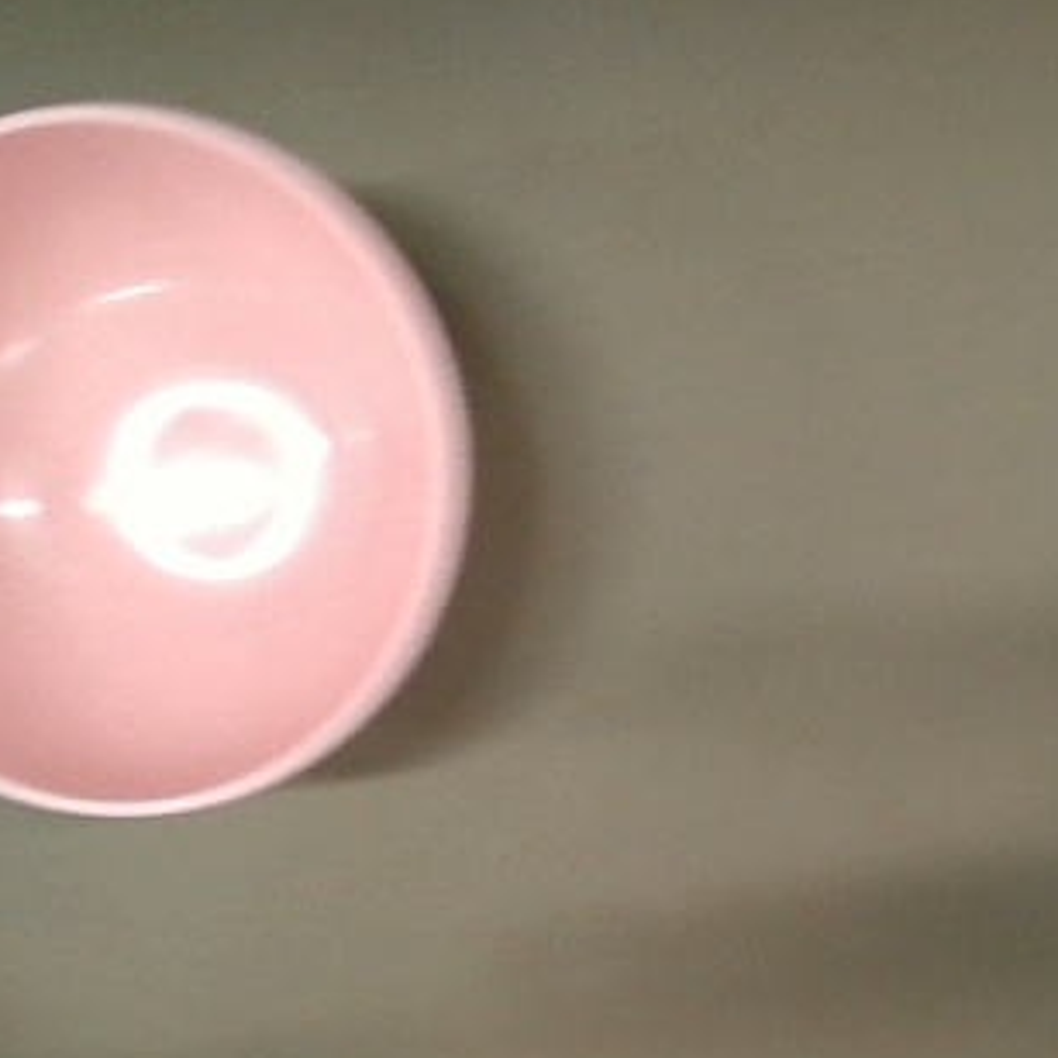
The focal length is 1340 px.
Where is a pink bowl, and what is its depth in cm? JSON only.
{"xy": [115, 449], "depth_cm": 30.2}
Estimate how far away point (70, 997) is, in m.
0.326
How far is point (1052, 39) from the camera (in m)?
0.303
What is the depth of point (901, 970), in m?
0.321
